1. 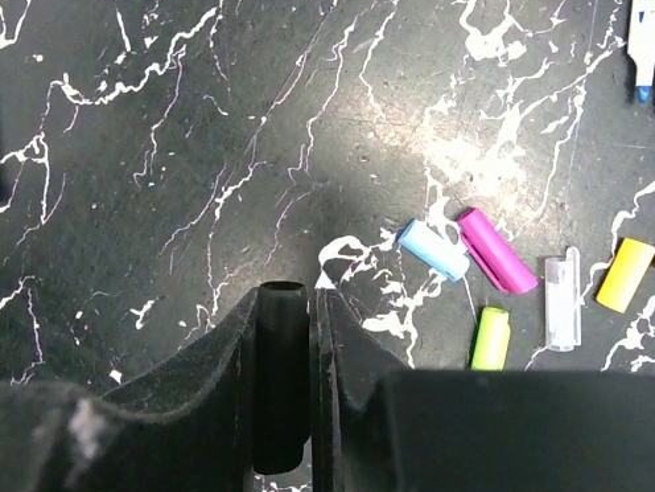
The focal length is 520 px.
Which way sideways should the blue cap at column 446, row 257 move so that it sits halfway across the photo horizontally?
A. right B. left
B

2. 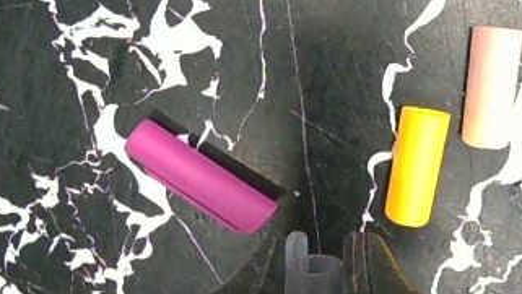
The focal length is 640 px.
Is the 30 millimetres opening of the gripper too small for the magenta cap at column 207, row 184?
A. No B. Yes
A

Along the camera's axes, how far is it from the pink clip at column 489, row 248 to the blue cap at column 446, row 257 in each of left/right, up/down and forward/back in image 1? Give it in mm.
left: 17 millimetres; down: 4 millimetres; forward: 3 millimetres

